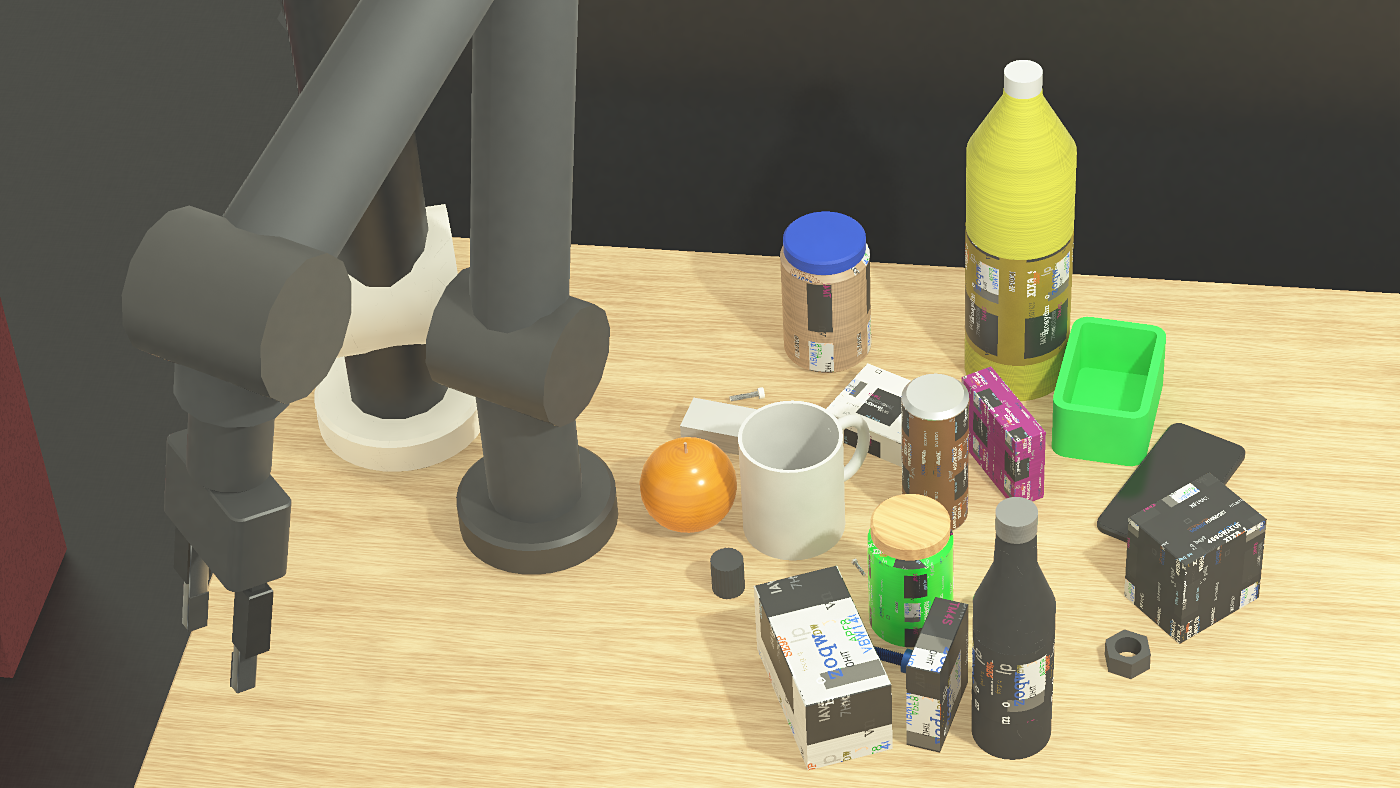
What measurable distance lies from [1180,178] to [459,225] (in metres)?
0.704

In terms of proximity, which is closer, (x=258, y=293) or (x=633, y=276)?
(x=258, y=293)

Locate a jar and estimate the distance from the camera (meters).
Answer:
[907, 565], 2.369 meters

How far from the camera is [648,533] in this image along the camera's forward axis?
254.2cm

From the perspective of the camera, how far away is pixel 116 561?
3.872 meters

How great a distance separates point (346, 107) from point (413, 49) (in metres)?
0.068

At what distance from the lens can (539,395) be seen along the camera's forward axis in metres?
2.375

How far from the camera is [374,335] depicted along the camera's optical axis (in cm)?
252.6

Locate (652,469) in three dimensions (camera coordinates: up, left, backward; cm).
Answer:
(-6.0, 3.8, -250.6)

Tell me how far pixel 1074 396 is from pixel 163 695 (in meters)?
1.473

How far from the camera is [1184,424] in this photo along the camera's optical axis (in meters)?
2.592

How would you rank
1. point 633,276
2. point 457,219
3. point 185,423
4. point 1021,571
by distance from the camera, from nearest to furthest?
point 1021,571 < point 633,276 < point 457,219 < point 185,423

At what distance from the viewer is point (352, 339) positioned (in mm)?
2525

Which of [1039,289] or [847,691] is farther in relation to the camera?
[1039,289]

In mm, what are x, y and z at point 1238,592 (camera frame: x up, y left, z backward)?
(-154, -417, -2431)

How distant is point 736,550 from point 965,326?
1.004ft

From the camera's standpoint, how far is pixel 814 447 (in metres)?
2.530

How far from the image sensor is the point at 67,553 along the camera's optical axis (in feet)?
12.753
